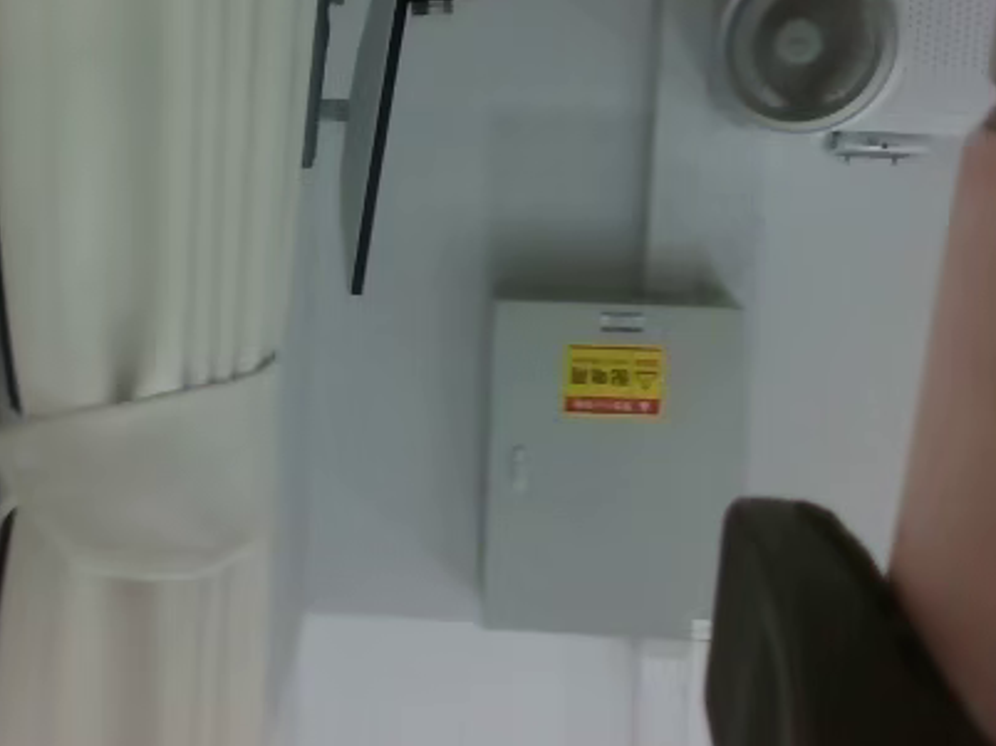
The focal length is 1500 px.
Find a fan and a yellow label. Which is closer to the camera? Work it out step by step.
Fan: pixel (803, 43), depth ≈ 281.2 cm
Yellow label: pixel (613, 377), depth ≈ 431.5 cm
Compare the depths: 281.2 < 431.5
Closer to the camera: fan
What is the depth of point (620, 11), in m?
4.165
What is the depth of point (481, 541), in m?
4.390
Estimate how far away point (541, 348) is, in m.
4.347
